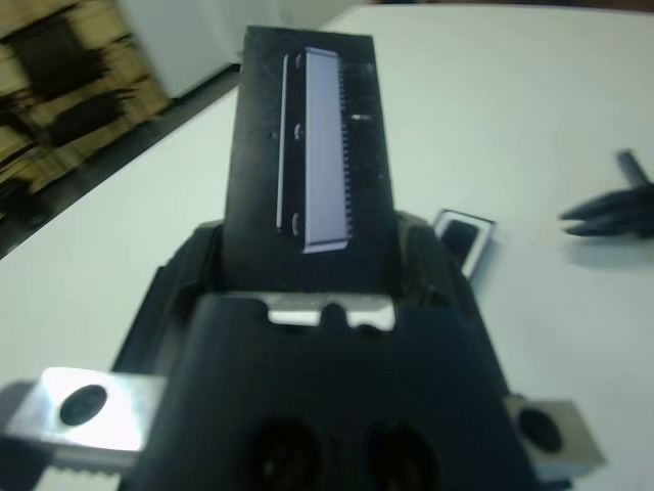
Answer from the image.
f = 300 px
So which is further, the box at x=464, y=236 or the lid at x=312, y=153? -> box
